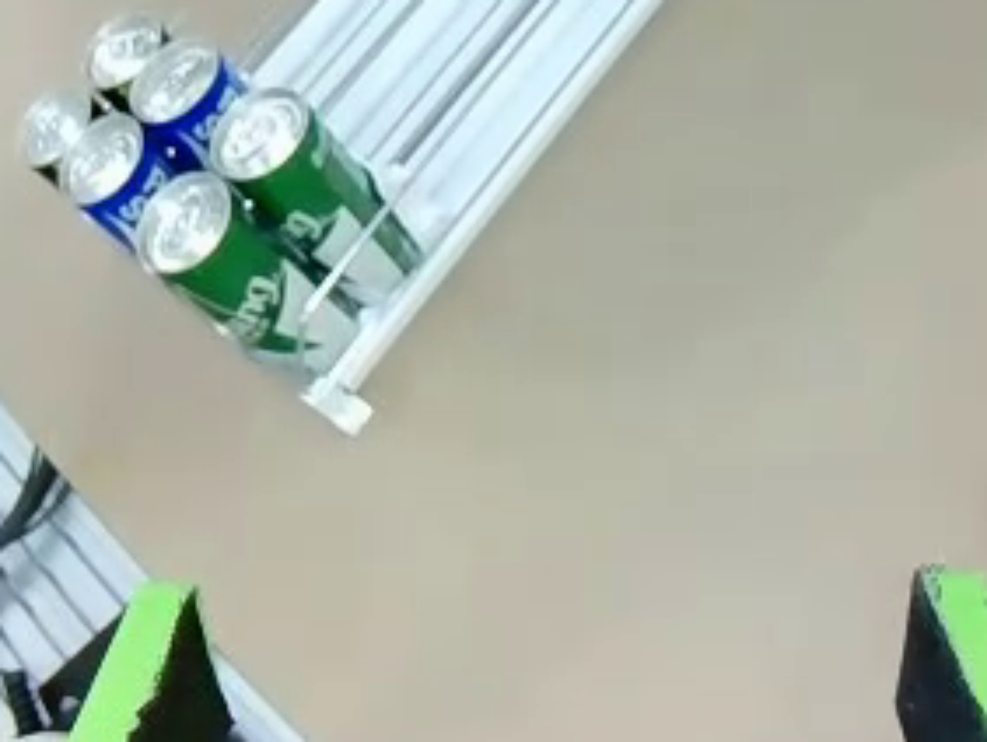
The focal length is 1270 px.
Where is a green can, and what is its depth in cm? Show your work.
Location: (278, 152)
Opposite edges: (281, 231), (353, 159)
Size in the image = sqrt((353 - 281)**2 + (231 - 159)**2) = 102 px
Actual size ~ 4.9 cm
Distance = focal length * actual size / size in the image = 1270 * 4.9 / 102 = 61.0 cm
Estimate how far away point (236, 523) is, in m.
0.640
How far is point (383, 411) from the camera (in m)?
0.646
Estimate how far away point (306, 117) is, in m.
0.572
